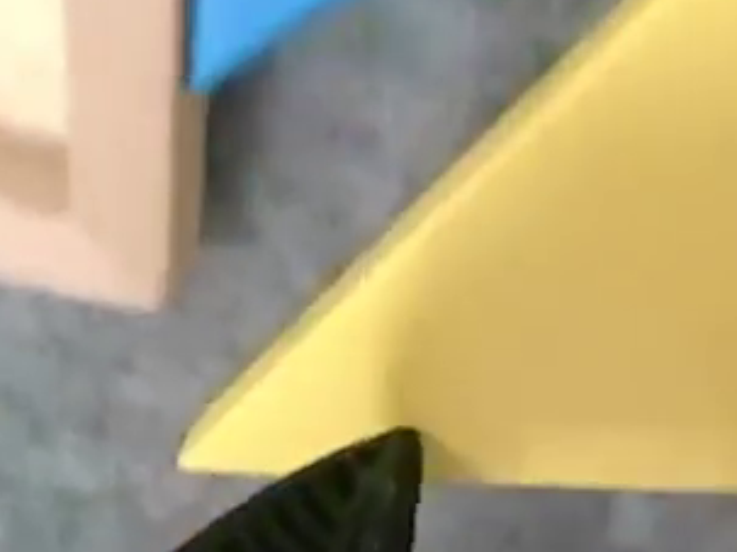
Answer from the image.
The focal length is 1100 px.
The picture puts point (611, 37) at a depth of 10 centimeters.
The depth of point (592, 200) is 11 centimeters.
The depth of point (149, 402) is 14 centimeters.
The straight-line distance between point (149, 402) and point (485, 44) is 6 centimeters.
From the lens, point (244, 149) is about 11 centimeters away.
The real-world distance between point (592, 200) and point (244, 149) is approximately 4 centimeters.
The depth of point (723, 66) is 9 centimeters.
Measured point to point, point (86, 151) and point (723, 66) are 6 centimeters apart.
